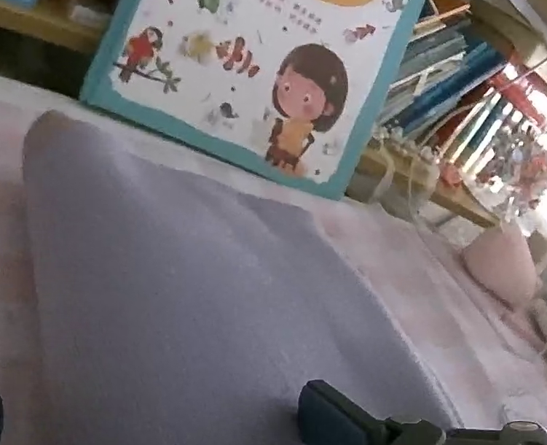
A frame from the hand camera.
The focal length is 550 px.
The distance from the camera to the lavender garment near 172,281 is 0.154 m.
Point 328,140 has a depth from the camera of 0.461 m.
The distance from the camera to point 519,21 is 0.661 m.
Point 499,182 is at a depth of 0.752 m.
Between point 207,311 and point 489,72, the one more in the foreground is point 207,311.
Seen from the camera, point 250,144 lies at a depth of 0.424 m.
